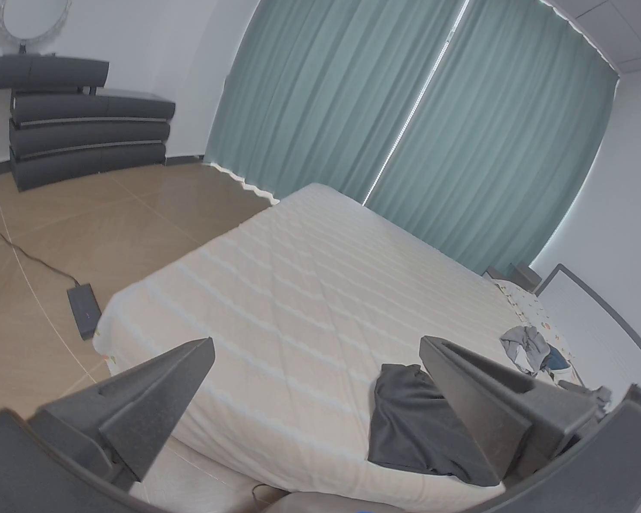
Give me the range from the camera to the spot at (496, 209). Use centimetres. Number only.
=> 156.5
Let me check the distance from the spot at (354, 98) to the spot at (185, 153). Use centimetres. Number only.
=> 158.6
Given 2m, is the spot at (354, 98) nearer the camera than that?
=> yep
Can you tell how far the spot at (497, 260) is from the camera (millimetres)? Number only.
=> 1750
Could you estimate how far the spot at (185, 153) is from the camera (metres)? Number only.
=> 1.750
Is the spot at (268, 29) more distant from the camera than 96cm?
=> yep
